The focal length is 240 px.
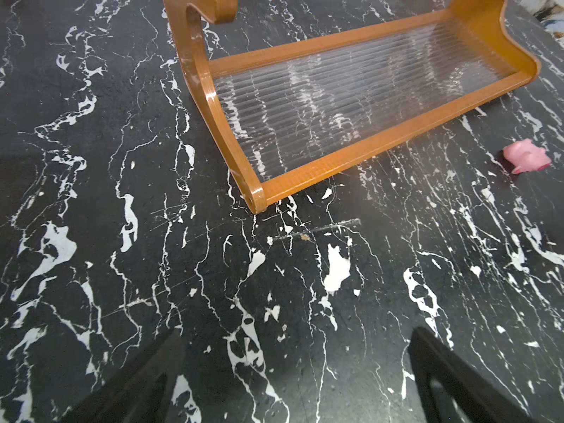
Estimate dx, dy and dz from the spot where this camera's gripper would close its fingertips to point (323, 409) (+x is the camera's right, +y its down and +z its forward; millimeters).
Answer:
(24, 87, 78)

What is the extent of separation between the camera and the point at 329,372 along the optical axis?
0.18 m

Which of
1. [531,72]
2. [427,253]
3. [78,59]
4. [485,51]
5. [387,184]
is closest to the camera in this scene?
[427,253]

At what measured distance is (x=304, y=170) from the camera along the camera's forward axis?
0.23 metres

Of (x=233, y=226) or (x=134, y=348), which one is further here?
(x=233, y=226)

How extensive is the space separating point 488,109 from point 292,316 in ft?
1.34

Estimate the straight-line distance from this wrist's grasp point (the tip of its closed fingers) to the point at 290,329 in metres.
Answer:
0.11

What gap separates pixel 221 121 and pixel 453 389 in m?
0.22

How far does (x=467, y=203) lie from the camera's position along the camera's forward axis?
0.861 feet

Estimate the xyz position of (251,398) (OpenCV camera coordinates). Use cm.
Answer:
(-2.1, 12.5, 17.4)

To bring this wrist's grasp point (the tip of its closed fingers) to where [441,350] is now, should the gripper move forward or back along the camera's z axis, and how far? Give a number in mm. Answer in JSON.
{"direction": "back", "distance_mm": 19}

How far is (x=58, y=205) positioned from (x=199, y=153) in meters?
0.12

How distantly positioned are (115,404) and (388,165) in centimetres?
28.7

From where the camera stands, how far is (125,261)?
204 mm

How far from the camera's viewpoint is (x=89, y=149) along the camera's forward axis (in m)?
0.24

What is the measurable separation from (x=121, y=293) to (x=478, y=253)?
1.104 ft

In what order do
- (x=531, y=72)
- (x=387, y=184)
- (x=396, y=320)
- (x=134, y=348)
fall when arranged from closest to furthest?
(x=134, y=348) → (x=396, y=320) → (x=387, y=184) → (x=531, y=72)

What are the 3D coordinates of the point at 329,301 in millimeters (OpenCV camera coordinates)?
(42, 74, 205)

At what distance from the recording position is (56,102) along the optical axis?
262 mm

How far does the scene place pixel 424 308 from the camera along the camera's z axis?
0.21 m

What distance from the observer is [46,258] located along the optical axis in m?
0.20

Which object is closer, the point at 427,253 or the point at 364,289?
the point at 364,289

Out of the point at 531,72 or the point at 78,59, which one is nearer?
the point at 78,59

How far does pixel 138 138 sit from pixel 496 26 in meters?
0.55

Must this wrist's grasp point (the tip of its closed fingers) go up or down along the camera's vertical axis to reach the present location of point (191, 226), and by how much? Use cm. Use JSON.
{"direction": "up", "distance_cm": 3.6}

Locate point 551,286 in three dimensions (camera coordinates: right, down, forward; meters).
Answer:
(0.282, 0.074, 0.230)

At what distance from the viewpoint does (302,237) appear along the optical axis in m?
0.23
